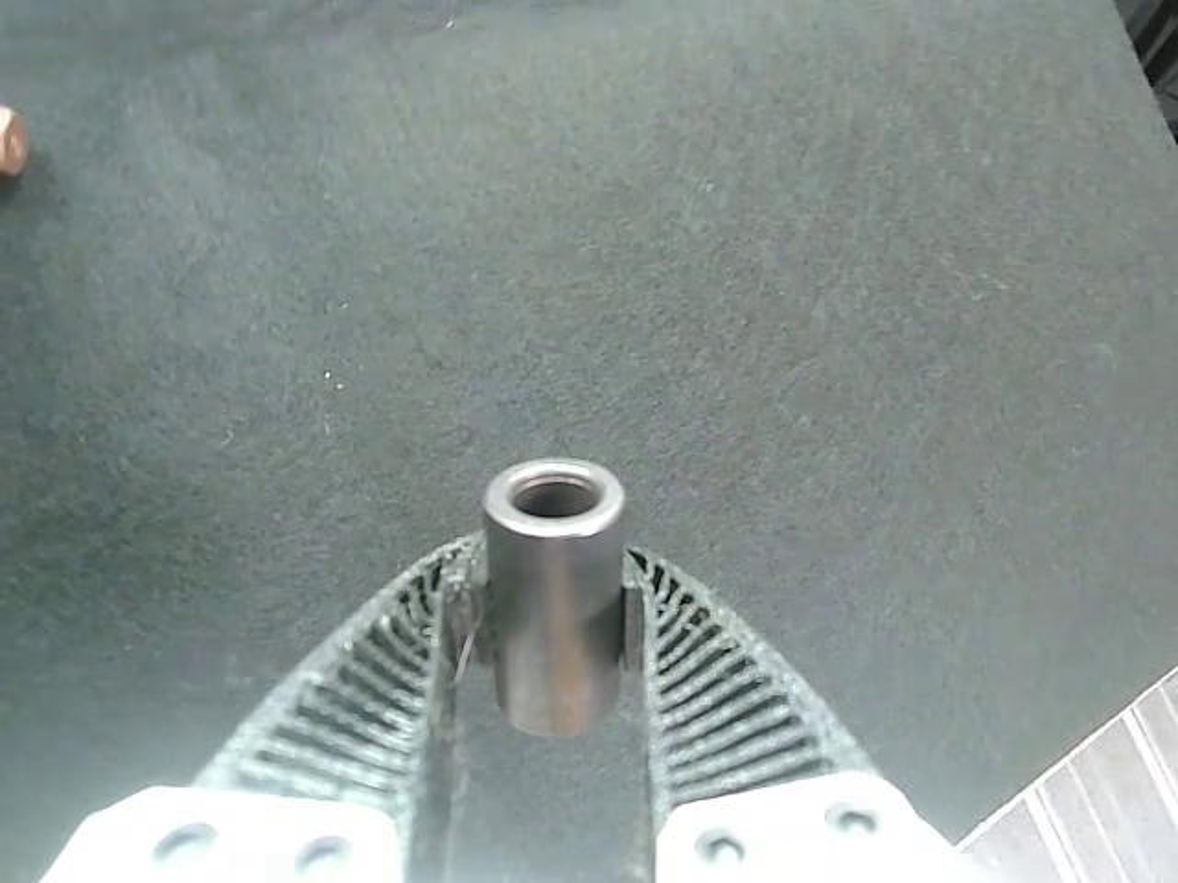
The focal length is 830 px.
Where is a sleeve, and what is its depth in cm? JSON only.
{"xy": [554, 543], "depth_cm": 10.9}
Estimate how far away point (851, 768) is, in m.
0.09
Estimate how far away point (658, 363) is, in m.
0.26
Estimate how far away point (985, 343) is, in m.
0.30
